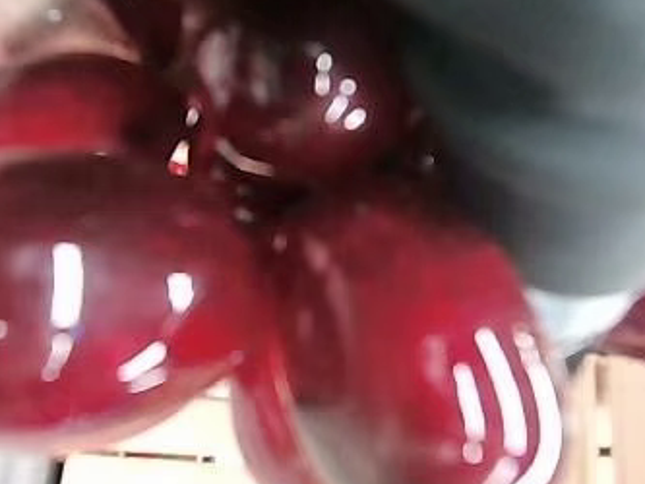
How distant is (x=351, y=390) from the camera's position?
6.3 centimetres

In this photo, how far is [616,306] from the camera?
77mm

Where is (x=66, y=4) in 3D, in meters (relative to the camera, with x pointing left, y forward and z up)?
(0.034, 0.082, 0.031)

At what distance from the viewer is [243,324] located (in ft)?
0.217

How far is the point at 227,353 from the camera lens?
0.214 feet

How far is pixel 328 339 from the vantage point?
6.5 centimetres

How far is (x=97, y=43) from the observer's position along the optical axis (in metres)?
0.085

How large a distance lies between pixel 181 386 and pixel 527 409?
0.036 m

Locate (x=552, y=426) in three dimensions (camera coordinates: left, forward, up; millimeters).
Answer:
(-25, 65, -20)

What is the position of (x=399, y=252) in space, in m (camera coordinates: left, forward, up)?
(-0.008, 0.065, -0.001)

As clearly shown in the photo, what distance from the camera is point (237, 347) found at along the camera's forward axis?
0.066m

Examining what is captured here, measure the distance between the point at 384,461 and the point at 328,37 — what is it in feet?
0.146

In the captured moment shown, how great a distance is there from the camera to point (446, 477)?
2.37 inches

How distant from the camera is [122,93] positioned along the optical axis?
0.246ft

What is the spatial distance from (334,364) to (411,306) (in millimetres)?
10

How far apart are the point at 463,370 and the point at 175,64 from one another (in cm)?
5.1

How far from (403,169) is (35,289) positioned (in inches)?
1.69
